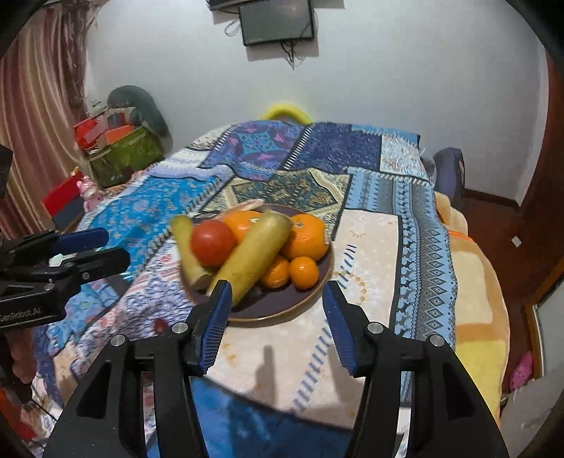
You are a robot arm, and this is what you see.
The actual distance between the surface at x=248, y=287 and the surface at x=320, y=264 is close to 0.090 m.
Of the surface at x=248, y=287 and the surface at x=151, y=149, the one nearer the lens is the surface at x=248, y=287.
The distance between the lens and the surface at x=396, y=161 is 0.406 m.
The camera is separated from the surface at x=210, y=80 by 1.100 m.
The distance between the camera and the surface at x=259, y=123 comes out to 0.589 m.
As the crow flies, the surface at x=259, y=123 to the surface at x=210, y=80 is 0.906 m.
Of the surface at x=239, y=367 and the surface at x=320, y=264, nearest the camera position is the surface at x=239, y=367.
